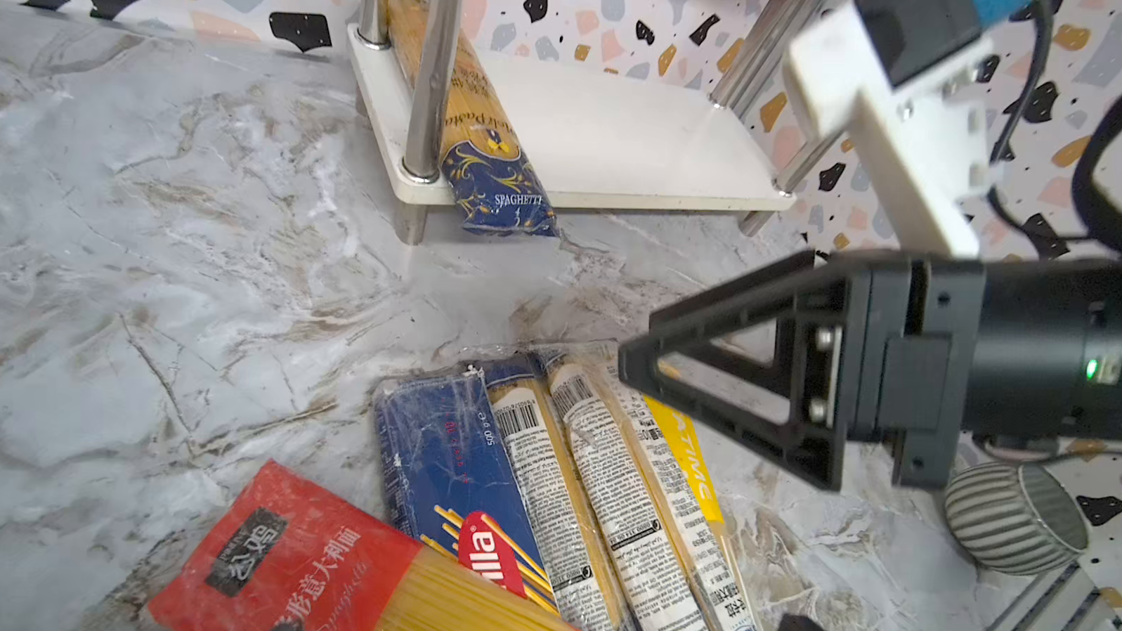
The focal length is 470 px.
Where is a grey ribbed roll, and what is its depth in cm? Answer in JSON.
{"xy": [1014, 519], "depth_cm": 43.6}
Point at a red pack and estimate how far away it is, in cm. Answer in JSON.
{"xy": [297, 557], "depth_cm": 23.6}
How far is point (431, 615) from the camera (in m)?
0.24
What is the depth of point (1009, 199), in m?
0.56
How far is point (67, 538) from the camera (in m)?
0.24
